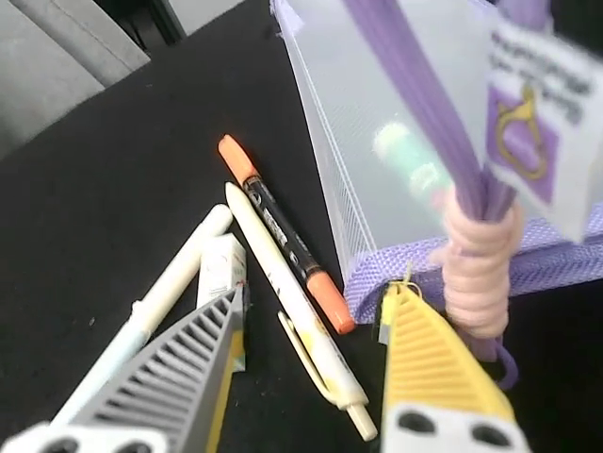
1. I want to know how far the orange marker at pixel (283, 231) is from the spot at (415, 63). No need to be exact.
12 centimeters
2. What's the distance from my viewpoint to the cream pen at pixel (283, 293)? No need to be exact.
18 centimeters
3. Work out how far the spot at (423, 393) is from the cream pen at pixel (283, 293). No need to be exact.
10 centimeters
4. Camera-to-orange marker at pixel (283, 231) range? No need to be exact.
20 centimeters
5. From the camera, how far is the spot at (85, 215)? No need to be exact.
28 centimeters
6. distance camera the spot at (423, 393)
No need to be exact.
9 centimeters
